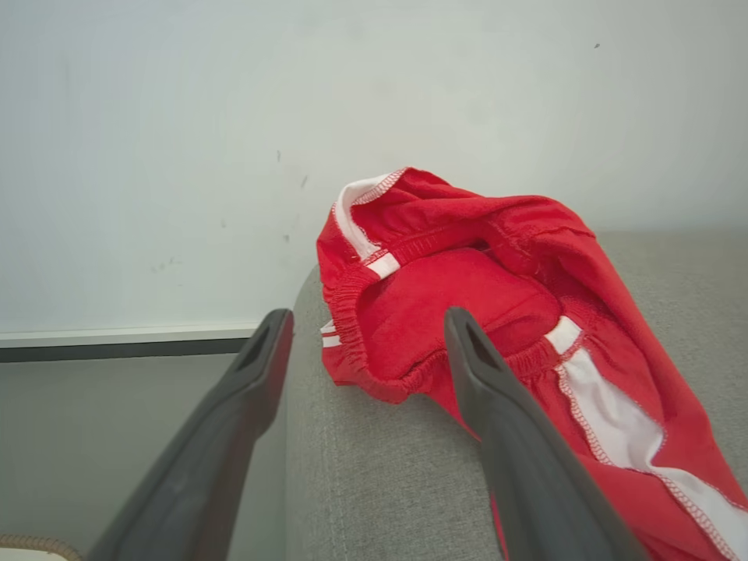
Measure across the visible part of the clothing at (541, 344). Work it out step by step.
True size ≈ 25.6 cm
Edges: (325, 225), (713, 438)
Apparent size = √((713 − 325)² + (438 − 225)²) = 443 px
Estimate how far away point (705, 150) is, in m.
0.582
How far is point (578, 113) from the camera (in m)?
0.526
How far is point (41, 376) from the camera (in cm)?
67.0
